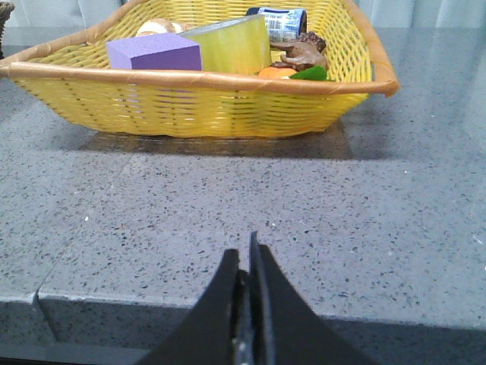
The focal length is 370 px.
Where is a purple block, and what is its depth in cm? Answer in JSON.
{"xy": [168, 51], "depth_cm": 29.8}
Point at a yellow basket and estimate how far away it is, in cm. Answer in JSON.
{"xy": [66, 71], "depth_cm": 26.3}
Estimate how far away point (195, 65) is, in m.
0.317
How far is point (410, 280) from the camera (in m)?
0.189
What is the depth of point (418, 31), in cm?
65.7
